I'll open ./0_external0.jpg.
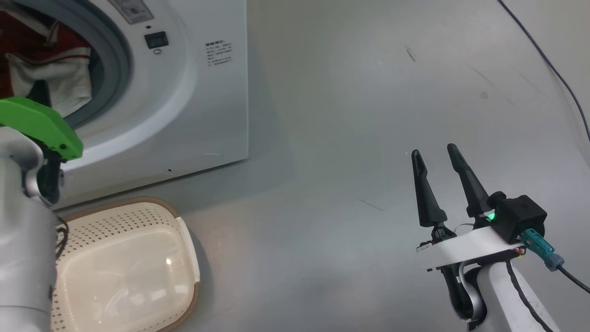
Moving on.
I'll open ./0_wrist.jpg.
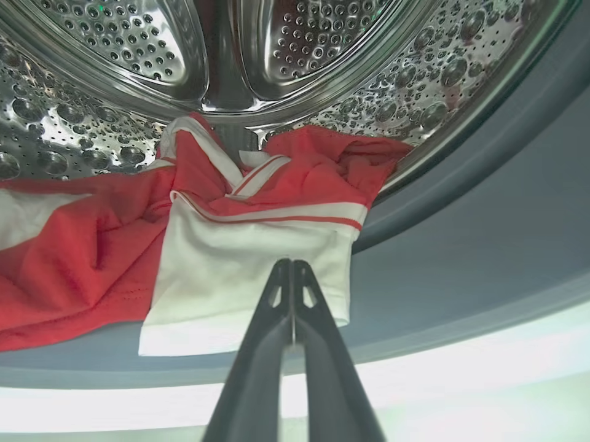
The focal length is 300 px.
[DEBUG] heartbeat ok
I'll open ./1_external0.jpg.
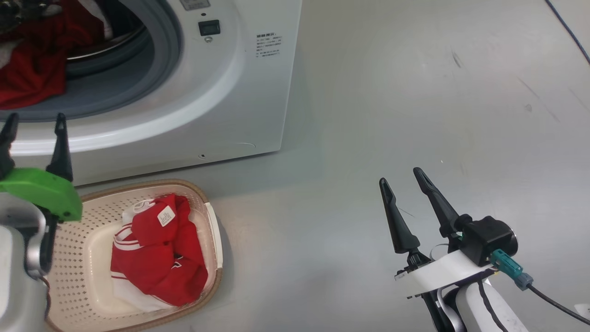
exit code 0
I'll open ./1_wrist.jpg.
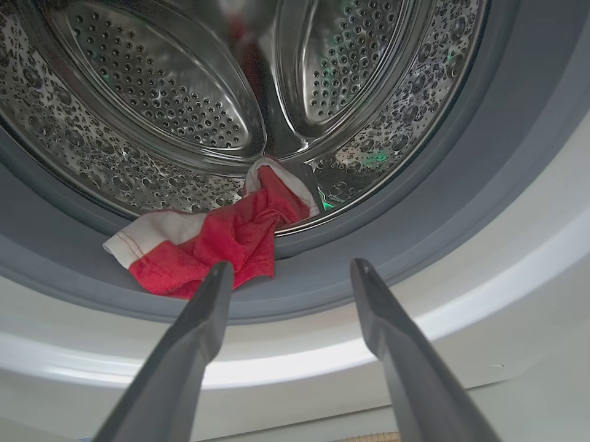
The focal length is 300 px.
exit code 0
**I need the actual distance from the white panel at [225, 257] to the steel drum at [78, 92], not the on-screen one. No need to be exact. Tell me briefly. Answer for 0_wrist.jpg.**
They're about 30 cm apart.

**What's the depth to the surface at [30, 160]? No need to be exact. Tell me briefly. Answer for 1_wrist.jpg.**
Depth: 20 cm.

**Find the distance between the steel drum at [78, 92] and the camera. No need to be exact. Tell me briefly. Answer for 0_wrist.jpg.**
32 cm from the camera.

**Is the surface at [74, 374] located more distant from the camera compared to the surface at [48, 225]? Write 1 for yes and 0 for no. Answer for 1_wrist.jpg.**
1

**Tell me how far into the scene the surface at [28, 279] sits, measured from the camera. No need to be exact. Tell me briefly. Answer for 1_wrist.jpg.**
Maybe 17 cm.

